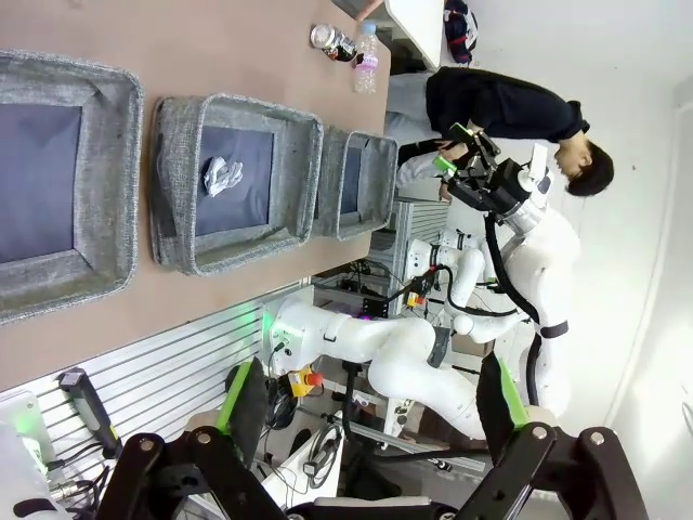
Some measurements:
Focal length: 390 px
Which is closest to the camera between the table at (249, 293) and the spot at pixel (638, 232)?
table at (249, 293)
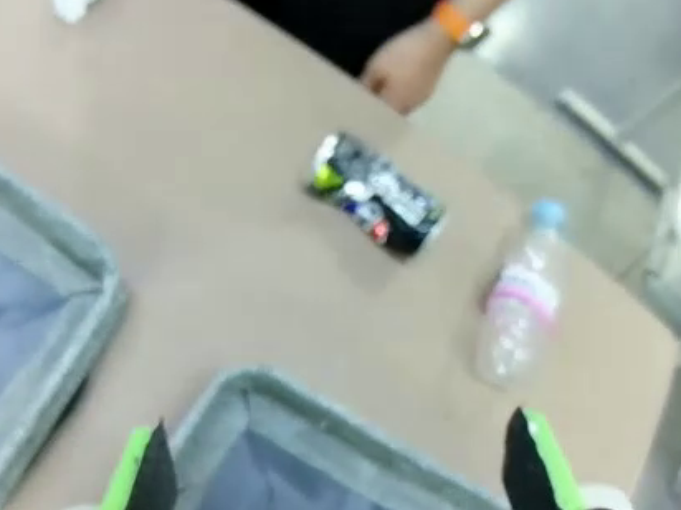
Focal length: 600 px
Which is closest to the camera between the dark can at (377, 193) and the spot at pixel (433, 146)?
dark can at (377, 193)
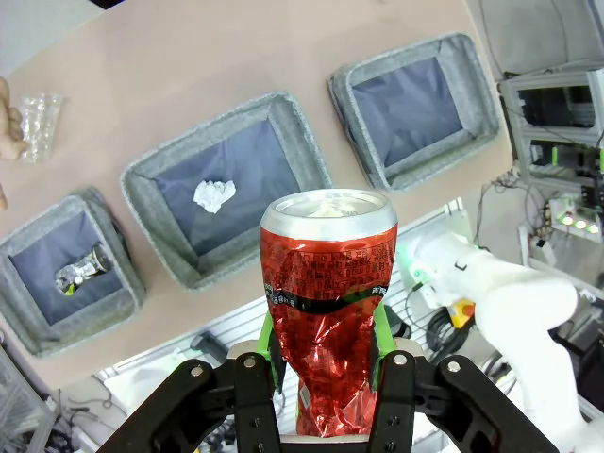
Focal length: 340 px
Which is closest to the camera between the can at (326, 274) and the spot at pixel (259, 41)?
can at (326, 274)
